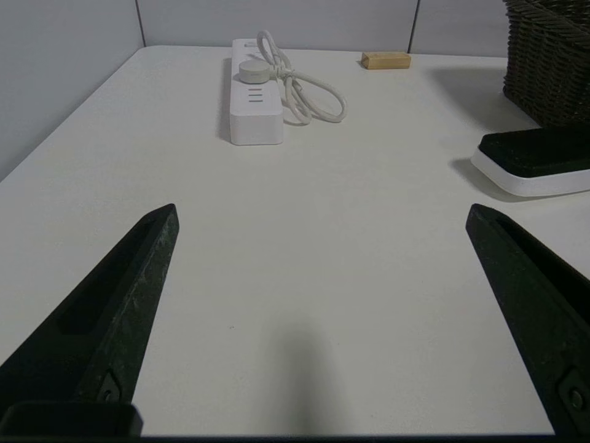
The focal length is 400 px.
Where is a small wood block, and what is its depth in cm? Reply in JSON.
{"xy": [376, 60], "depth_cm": 52.5}
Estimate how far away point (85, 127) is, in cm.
39.9
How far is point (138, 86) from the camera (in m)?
0.47
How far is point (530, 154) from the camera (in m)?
0.31
